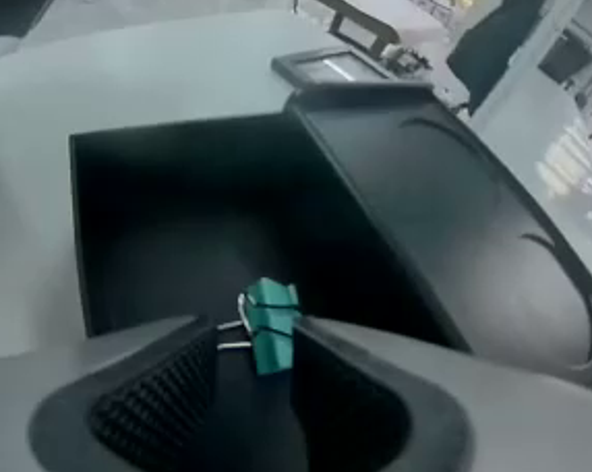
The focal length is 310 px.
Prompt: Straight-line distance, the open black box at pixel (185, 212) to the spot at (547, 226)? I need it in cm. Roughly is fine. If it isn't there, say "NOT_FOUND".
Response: Approximately 24 cm.

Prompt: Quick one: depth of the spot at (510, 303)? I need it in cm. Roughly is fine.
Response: Approximately 14 cm.

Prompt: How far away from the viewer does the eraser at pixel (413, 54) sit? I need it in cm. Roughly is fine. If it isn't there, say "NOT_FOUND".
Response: NOT_FOUND

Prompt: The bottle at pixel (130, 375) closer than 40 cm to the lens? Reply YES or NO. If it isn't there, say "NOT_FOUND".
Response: NOT_FOUND

